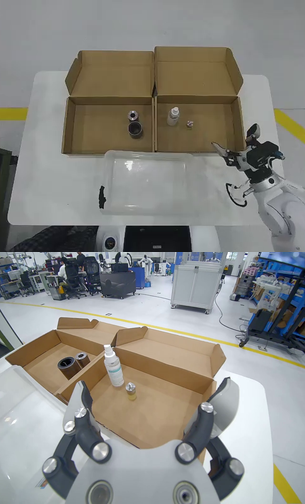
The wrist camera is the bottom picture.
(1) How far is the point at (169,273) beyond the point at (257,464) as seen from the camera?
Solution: 5.95m
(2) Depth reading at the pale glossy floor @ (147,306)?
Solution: 2.98m
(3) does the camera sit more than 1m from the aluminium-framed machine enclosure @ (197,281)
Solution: Yes
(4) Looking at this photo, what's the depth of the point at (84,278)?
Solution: 3.87m
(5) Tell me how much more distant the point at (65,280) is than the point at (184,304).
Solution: 0.71m
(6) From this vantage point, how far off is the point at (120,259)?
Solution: 3.08m
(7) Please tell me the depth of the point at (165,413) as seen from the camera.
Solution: 0.30m
